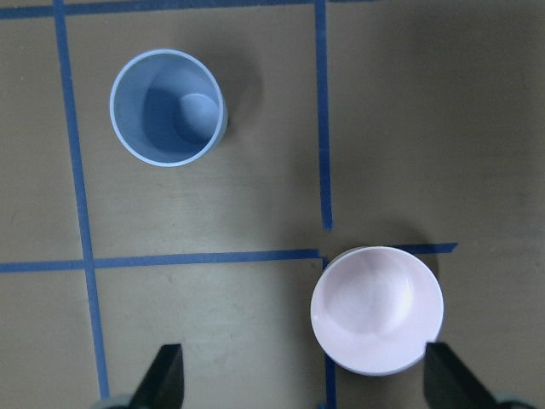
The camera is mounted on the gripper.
Q1. What translation of the gripper, in its own frame, lands the fingertips on the cup seen at column 167, row 102? Give it in cm. Round it.
A1. About 11 centimeters left, 13 centimeters up and 21 centimeters forward.

